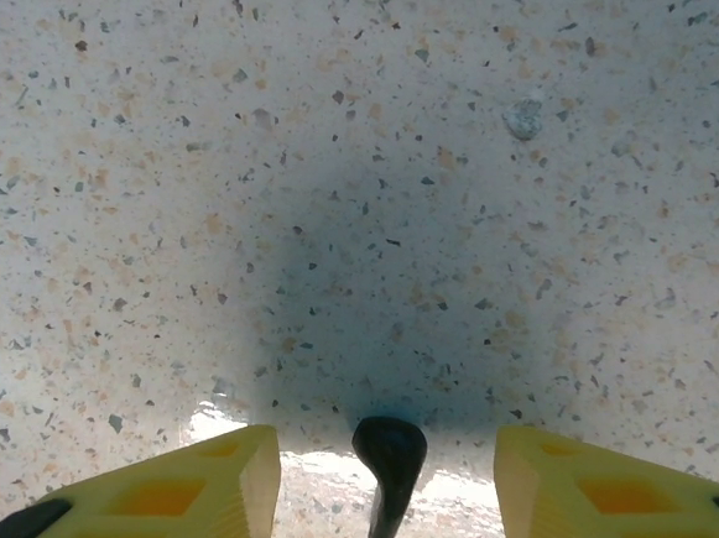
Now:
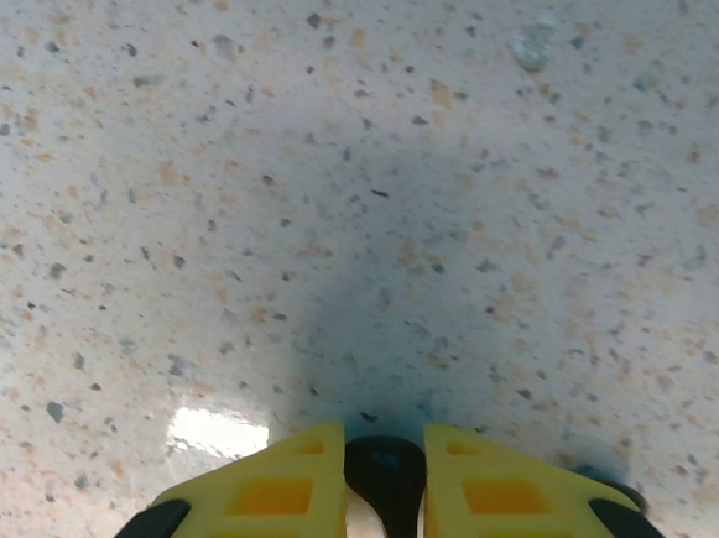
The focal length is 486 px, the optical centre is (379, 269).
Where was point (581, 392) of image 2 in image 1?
[565, 413]
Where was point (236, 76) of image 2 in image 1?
[272, 142]
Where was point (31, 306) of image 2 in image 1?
[97, 333]
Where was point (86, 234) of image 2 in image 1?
[144, 274]
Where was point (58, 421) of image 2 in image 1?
[118, 431]
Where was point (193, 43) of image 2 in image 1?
[237, 116]
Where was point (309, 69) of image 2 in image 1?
[334, 138]
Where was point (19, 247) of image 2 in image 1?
[88, 285]
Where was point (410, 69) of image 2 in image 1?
[419, 138]
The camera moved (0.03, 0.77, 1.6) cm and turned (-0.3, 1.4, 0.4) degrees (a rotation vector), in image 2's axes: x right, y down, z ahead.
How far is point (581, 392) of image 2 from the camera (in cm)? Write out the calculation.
Same point in image 1: (565, 413)
Lens distortion: small
Corrected for the turn = (565, 413) rotated by (0.3, -1.4, -0.4) degrees = (552, 408)
Disparity in x = 552 - 581 = -29 px
Pixels from centre = 552 - 379 = 173 px
Depth = (focal length * move right - pixels from centre * move ahead) / disparity = (486 * 0.03 - 173 * 1.6) / (-29) = (14.58 - 276.8) / (-29) = -262.22 / (-29) = 9.0 cm
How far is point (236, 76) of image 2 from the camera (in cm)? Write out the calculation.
Same point in image 1: (272, 142)
Lens distortion: small
Corrected for the turn = (272, 142) rotated by (0.3, -1.4, -0.4) degrees = (258, 139)
Disparity in y = 139 - 76 = 63 px
Pixels from centre = 139 - 269 = -130 px
Depth = (focal length * move down - pixels from centre * move ahead) / disparity = (486 * 0.77 - (-130) * 1.6) / 63 = (374.22 - (-208)) / 63 = 582.22 / 63 = 9.2 cm
